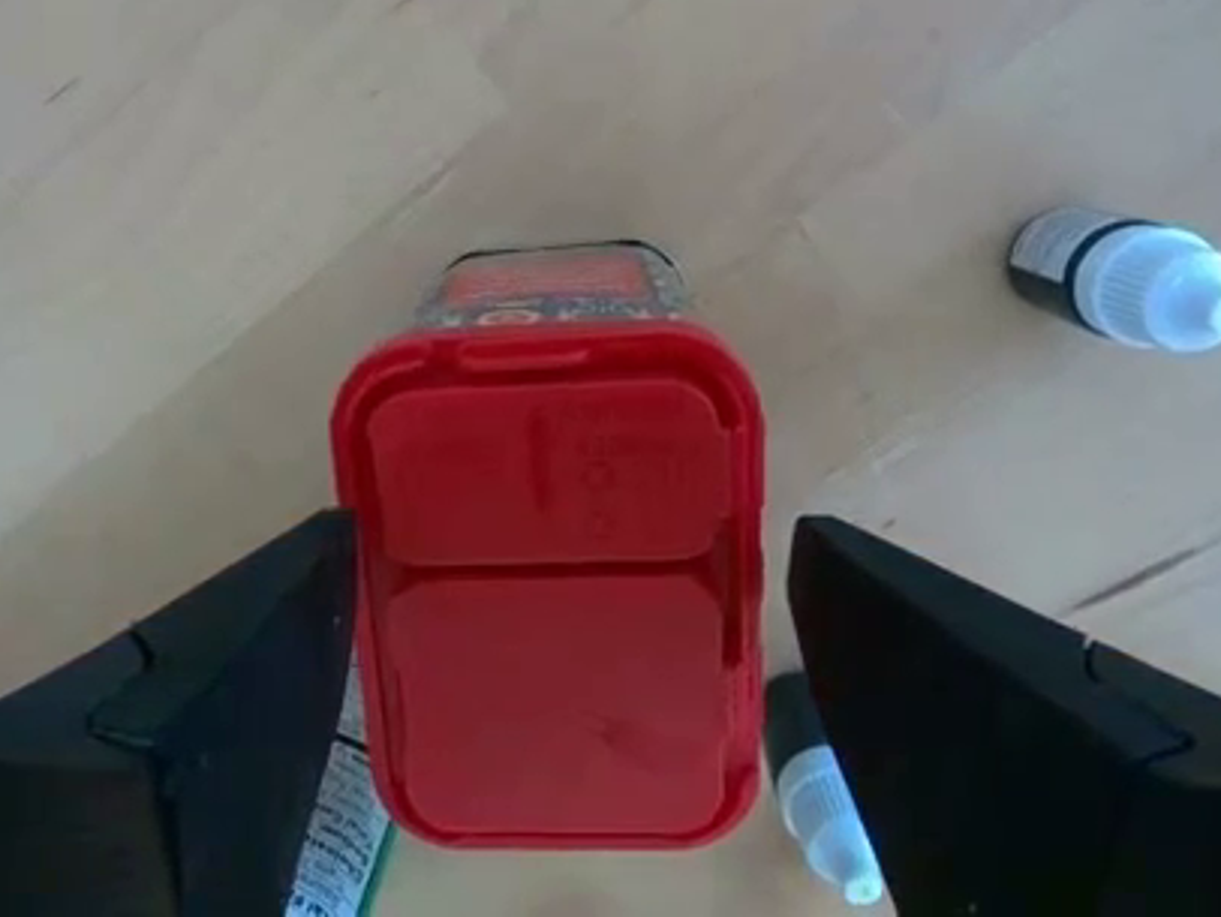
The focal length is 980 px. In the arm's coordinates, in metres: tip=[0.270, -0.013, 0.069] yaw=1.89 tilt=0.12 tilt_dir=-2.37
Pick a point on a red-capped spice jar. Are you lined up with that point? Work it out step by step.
Red-capped spice jar: at (548, 587)
Going straight down, the gripper lands at: (571, 555)
Error right in the picture ≈ -0.002 m
Error up in the picture ≈ -0.003 m
Picture right, in the arm's axes = (cos(yaw), sin(yaw)) = (cos(1.89), sin(1.89)) = (-0.314, 0.949)
Picture up, in the arm's axes = (-sin(yaw), cos(yaw)) = (-0.949, -0.314)
Move = error right * picture right + error up * picture up = -0.002 * (-0.314, 0.949) + (-0.003) * (-0.949, -0.314) = (0.003, -0.001) m
New position = tip + move = (0.270, -0.013) + (0.003, -0.001) = (0.273, -0.014) m
Distance to move = sqrt(0.003^2 + (-0.001)^2) = 0.003 m
Lined up (within 0.02 m)? 0.003 < 0.02, so yes
